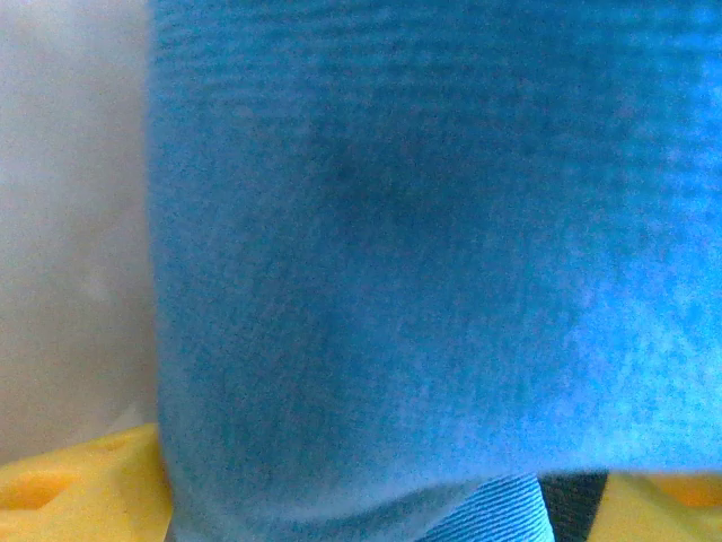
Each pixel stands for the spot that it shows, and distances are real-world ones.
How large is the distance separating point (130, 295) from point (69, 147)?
0.104 feet

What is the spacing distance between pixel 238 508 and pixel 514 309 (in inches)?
2.29

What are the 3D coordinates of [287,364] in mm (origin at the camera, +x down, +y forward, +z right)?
(12, 62, -10)

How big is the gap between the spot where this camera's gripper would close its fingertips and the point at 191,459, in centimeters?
3.4

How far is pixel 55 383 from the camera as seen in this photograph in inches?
3.40

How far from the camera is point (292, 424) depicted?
6.5 centimetres

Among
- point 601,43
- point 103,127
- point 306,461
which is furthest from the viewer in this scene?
point 103,127

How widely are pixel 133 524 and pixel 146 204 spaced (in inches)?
2.44

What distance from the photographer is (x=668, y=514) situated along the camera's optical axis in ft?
0.194

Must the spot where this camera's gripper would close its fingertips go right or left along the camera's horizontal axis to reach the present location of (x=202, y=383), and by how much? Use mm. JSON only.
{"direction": "left", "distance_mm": 26}

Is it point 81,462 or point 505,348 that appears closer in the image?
point 505,348

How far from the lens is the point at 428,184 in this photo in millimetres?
51

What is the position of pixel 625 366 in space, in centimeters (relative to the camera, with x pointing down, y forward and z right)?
(1.0, 5.0, 3.0)

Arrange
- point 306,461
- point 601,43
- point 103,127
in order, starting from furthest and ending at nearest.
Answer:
point 103,127, point 306,461, point 601,43

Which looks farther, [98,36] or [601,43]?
[98,36]

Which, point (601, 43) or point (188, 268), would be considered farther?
point (188, 268)

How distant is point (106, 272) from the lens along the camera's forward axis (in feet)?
0.298

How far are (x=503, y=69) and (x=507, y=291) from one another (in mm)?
24

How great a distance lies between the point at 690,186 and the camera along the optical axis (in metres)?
0.044

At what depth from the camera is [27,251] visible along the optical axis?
0.079 m

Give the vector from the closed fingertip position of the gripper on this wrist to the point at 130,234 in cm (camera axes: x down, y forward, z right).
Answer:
(-4.4, 0.0, -5.0)

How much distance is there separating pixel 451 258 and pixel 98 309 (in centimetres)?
7.6

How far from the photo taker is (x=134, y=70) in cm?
8.8

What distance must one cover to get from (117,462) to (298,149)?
2.36 inches

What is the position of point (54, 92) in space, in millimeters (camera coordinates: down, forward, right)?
(-33, 78, -54)

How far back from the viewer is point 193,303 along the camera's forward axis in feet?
0.224
